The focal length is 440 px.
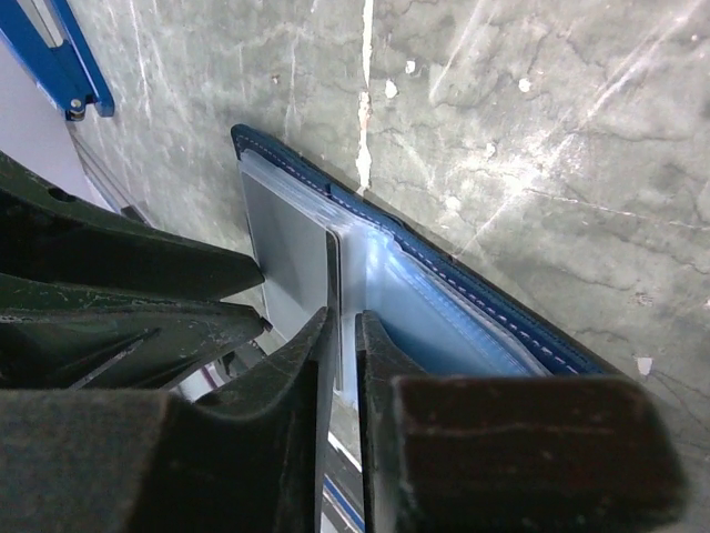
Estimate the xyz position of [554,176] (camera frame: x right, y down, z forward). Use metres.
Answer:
(0.036, -0.017, 0.083)

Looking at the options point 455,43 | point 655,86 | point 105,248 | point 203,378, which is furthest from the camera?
point 203,378

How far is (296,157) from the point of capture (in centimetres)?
14.9

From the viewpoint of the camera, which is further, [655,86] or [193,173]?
[193,173]

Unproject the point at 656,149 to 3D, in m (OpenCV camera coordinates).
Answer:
(0.046, -0.018, 0.068)

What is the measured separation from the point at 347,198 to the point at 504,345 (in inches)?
2.45

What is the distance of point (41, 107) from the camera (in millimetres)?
502

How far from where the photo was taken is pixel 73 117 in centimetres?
32.1

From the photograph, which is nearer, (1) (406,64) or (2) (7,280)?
(1) (406,64)

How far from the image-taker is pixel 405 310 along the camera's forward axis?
12.7cm

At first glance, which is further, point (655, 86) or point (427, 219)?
point (427, 219)

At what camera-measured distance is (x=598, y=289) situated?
0.280ft

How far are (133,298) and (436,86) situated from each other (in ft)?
0.398

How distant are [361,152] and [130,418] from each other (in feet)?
0.335

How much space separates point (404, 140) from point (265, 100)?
0.068 m

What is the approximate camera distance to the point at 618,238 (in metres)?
0.078

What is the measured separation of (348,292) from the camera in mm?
144

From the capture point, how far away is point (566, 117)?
0.252 ft

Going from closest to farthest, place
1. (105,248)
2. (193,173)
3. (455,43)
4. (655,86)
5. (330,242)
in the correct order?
(655,86), (455,43), (330,242), (105,248), (193,173)

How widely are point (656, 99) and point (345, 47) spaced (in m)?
0.074

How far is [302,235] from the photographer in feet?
0.497

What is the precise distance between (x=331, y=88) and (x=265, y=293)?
11.4cm

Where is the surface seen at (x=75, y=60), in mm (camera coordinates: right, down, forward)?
(-207, -146, 311)
